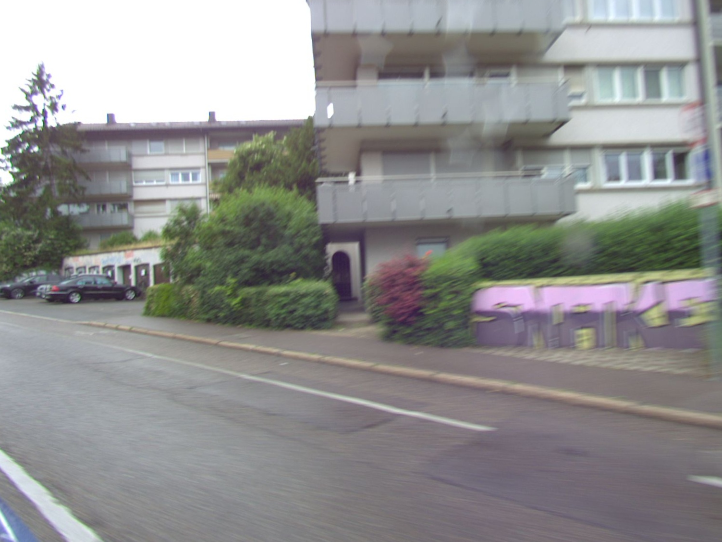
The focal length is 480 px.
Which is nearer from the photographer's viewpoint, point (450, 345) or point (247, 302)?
point (450, 345)

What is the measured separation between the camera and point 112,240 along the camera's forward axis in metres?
41.0

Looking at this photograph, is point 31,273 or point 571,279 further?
point 31,273

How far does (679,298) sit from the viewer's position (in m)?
7.39

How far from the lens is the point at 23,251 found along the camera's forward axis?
1504 inches

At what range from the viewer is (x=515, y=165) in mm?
15506

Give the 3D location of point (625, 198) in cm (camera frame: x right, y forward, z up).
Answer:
(905, 1610, 239)

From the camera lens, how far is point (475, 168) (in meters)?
16.0

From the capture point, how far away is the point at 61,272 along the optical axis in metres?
39.4

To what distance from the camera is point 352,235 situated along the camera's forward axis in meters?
16.6

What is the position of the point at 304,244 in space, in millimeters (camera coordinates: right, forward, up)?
(-1649, 14077, 758)

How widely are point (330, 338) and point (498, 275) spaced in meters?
3.90

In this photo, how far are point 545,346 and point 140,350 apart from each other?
827cm

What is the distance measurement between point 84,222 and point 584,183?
4208 cm

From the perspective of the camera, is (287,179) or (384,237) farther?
(287,179)

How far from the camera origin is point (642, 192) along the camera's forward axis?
1614cm

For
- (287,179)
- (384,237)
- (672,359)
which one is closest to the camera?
(672,359)

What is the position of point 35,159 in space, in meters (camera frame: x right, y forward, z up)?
(-25.94, 38.98, 8.60)

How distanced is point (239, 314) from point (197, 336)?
1.54 metres

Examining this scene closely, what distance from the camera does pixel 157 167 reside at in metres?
45.3

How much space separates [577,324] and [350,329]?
5813mm

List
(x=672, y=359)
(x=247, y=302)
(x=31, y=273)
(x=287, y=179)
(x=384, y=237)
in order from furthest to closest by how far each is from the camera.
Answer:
(x=31, y=273) → (x=287, y=179) → (x=384, y=237) → (x=247, y=302) → (x=672, y=359)

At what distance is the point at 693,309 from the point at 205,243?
1313cm
